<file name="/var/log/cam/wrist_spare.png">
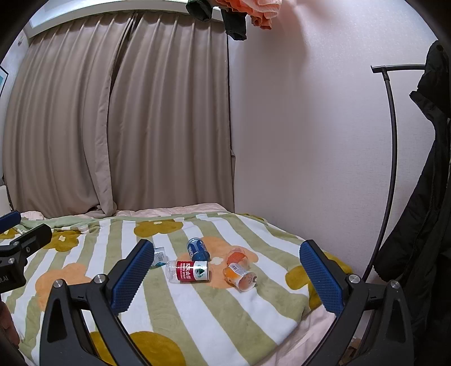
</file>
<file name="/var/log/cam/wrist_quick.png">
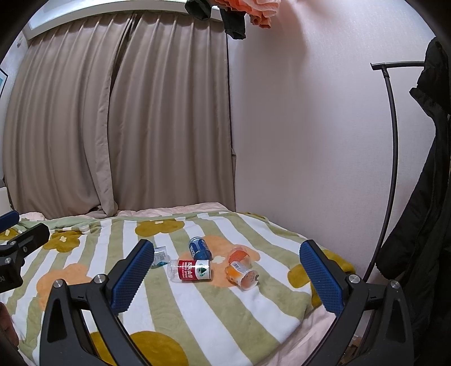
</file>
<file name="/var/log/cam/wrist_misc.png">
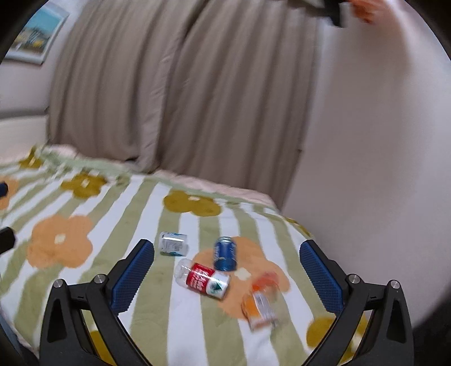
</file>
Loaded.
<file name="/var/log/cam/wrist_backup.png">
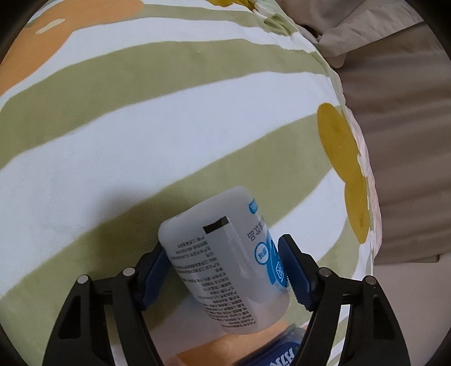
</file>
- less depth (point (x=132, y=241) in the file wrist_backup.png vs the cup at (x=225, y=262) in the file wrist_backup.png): the cup at (x=225, y=262) in the file wrist_backup.png
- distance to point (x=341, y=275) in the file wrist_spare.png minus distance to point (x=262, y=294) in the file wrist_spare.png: -0.317 metres
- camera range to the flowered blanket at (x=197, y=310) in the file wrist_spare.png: 0.335 metres
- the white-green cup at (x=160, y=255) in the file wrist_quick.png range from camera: 0.516 metres
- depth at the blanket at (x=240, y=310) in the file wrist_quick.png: 0.328 metres
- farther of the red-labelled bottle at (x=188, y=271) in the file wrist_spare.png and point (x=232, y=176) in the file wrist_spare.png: point (x=232, y=176) in the file wrist_spare.png
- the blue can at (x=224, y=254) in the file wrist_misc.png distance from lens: 0.439 metres
